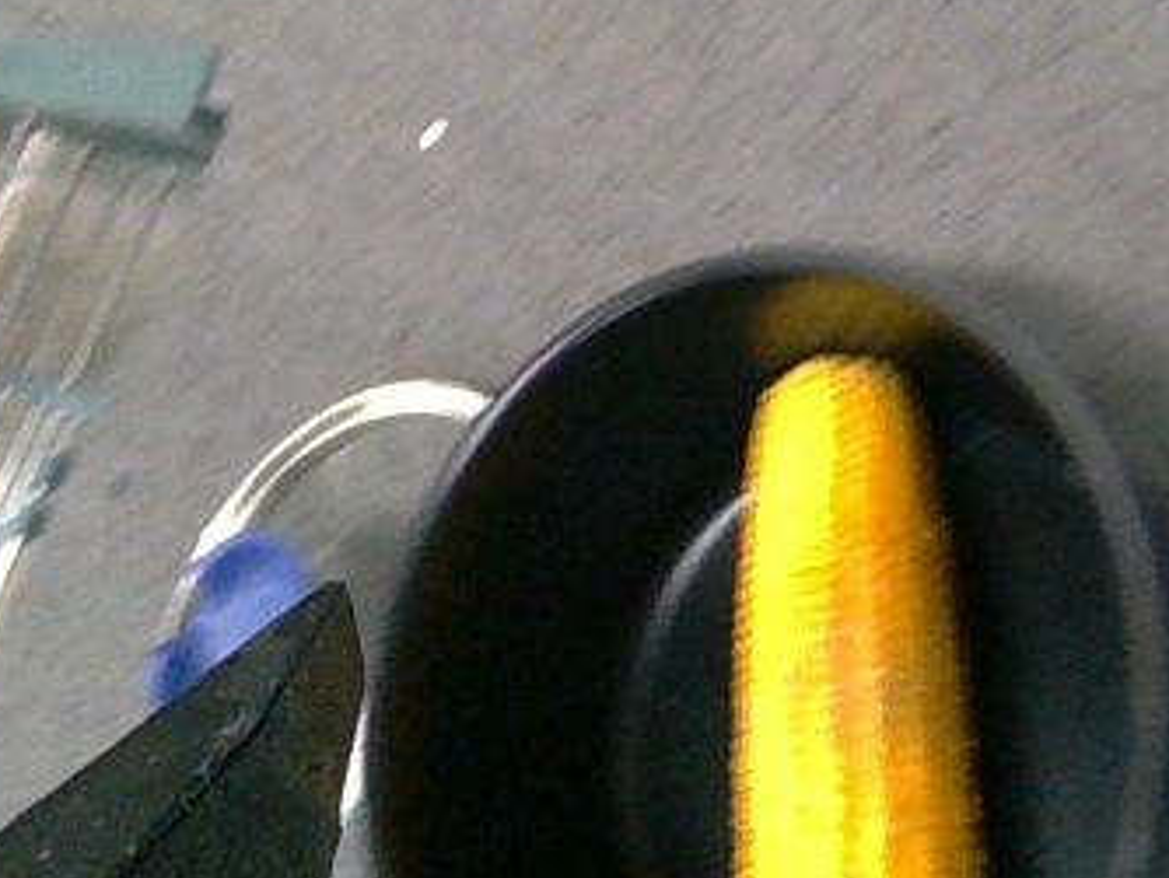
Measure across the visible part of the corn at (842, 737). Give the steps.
Actual size ≈ 4.7 cm
Edge pixels: (736, 739), (967, 736)
Apparent size = √((967 - 736)² + (739 - 736)²) = 231 px
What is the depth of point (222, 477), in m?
0.472
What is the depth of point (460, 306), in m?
0.441
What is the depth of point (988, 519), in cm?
32.2
